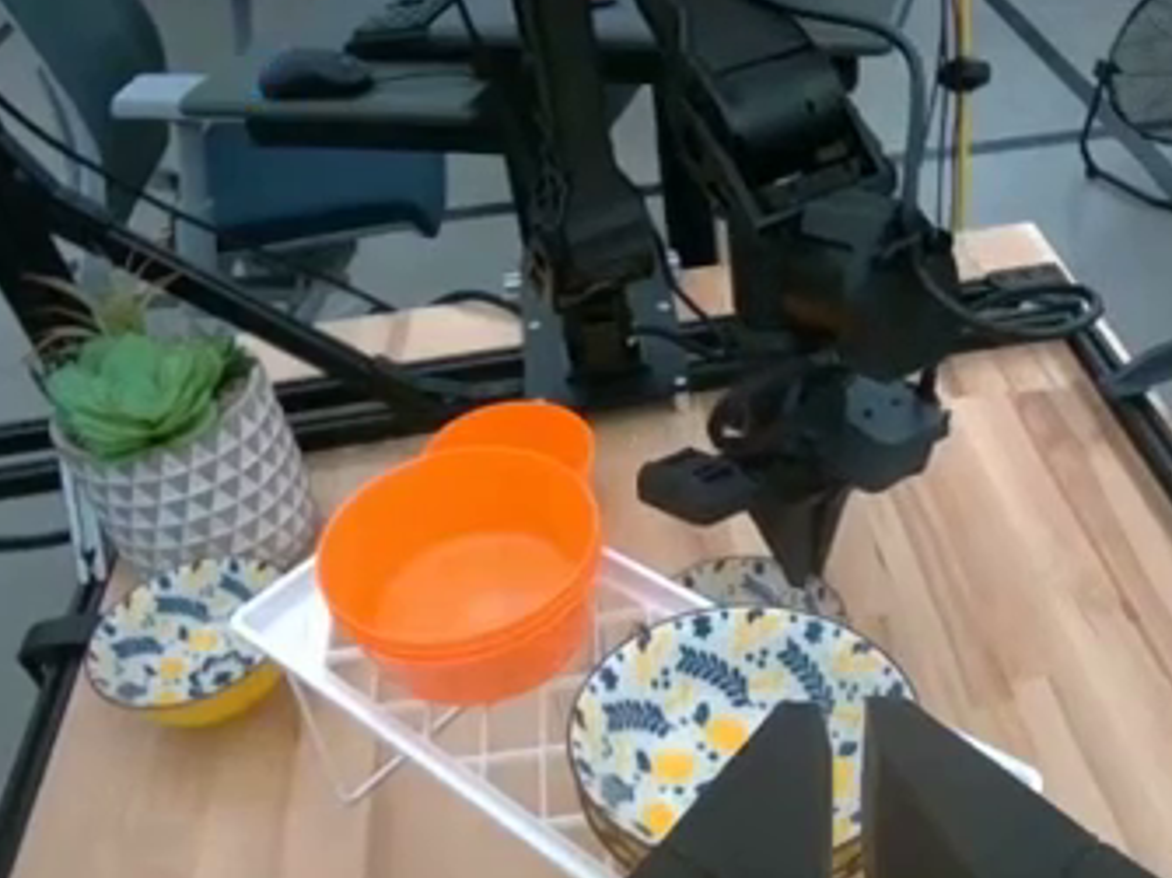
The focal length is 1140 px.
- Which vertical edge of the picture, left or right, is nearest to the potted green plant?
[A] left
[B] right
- [A]
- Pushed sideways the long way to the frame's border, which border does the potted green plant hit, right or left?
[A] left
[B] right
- [B]
